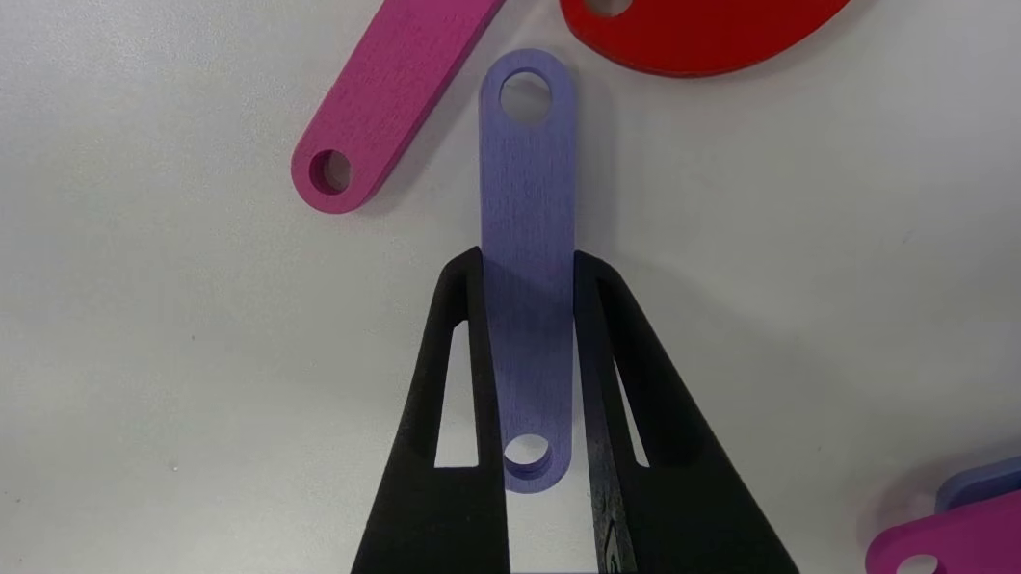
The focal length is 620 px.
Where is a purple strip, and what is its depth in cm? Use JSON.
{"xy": [527, 173], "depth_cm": 11.3}
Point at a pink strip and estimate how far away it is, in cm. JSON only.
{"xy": [405, 68], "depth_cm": 11.9}
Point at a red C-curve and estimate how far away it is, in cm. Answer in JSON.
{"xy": [719, 18], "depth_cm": 11.2}
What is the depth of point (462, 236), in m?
0.133
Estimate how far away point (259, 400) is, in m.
0.148
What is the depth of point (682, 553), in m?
0.068
